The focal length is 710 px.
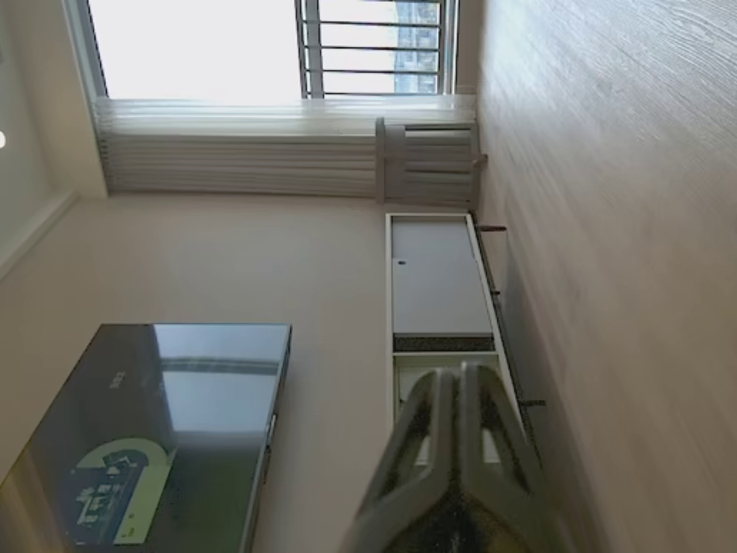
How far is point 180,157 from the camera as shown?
3.92 metres

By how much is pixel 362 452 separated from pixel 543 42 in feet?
4.68

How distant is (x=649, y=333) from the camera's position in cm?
134.2

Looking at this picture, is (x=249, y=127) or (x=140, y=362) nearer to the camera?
(x=140, y=362)

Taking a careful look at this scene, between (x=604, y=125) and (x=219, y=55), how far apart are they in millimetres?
2951

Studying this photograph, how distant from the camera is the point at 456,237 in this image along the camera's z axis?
2705mm

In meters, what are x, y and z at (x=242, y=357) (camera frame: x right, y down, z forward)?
(-0.443, 0.292, 2.597)

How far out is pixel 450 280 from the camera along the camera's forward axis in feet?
7.94

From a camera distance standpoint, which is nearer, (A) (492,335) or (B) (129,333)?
(A) (492,335)

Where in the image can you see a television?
[126,460]

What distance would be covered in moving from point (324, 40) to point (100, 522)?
2829 mm

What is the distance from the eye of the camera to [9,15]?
12.414ft

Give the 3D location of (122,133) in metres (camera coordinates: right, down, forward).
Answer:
(-1.287, -0.755, 3.898)

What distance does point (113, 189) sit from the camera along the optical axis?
13.362ft

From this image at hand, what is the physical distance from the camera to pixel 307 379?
2.59 m

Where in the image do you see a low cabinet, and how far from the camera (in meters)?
(437,289), 2.374 meters

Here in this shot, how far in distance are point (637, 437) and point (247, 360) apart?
1.51 meters

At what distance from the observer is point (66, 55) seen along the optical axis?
12.652 ft
